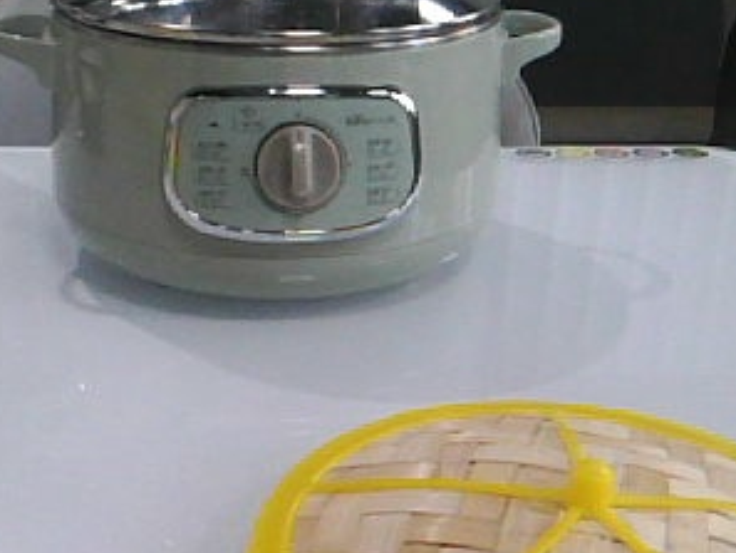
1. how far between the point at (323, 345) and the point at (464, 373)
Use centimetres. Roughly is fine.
about 7 centimetres
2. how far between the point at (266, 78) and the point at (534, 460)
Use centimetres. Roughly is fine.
about 23 centimetres
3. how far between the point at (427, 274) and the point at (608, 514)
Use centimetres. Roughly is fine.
about 30 centimetres
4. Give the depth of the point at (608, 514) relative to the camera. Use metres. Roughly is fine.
about 0.39 metres
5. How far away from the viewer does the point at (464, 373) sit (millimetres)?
about 569 millimetres
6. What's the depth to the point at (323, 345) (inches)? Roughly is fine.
about 23 inches
